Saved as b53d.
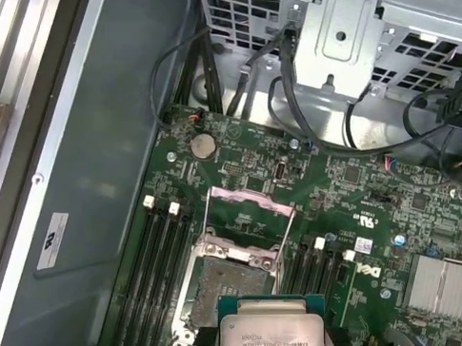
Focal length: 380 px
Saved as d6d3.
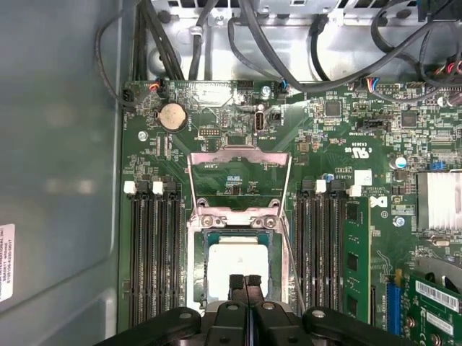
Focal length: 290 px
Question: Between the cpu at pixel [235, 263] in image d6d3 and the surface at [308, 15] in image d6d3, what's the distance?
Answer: 205 millimeters.

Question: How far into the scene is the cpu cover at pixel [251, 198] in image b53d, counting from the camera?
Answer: 304 millimeters.

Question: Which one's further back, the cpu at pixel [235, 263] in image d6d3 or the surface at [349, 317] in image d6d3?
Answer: The cpu at pixel [235, 263] in image d6d3.

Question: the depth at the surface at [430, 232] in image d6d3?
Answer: 212 millimeters.

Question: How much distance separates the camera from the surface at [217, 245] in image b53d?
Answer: 295 millimeters.

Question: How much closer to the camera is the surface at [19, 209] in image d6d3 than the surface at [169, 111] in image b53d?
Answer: 198 millimeters.

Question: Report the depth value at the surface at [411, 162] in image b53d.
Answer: 304 millimeters.

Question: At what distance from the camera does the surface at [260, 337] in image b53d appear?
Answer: 151 millimeters.

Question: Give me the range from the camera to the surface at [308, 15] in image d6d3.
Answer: 232 millimeters.

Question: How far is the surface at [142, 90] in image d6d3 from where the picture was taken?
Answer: 223 millimeters.

